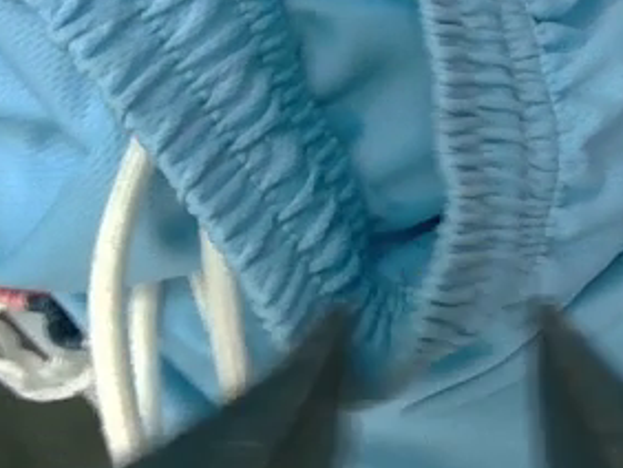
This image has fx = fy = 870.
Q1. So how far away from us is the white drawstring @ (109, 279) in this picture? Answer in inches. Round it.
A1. 6

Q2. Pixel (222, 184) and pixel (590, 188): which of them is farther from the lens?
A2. pixel (590, 188)

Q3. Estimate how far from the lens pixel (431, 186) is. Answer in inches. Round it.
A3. 7

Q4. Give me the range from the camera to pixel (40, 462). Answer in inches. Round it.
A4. 14

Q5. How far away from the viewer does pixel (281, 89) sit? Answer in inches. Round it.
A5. 7

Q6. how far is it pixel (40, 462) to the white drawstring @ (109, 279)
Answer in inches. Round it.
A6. 9

